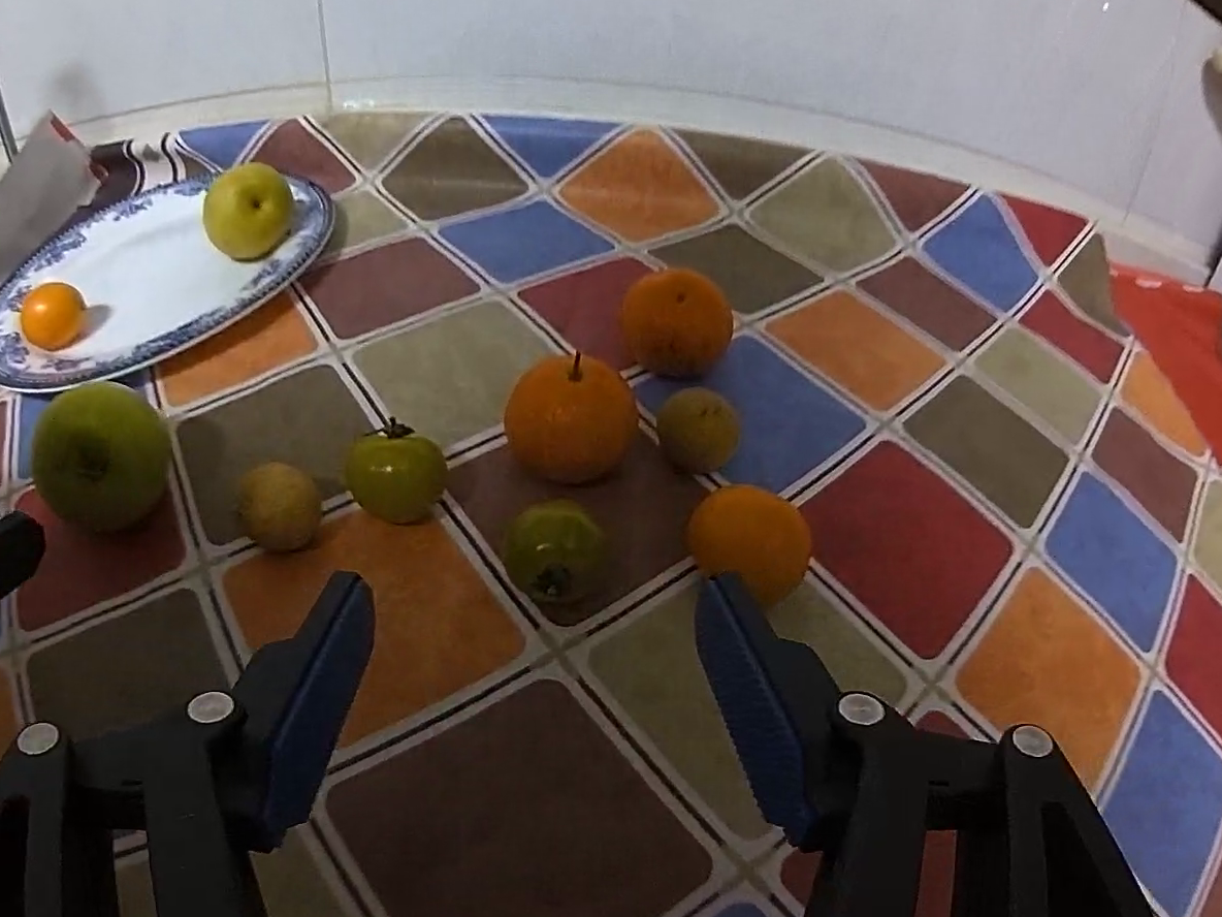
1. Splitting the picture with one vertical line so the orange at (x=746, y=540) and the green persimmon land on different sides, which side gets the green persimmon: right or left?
left
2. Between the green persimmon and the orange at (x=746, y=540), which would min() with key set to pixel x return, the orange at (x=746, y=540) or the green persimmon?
the green persimmon
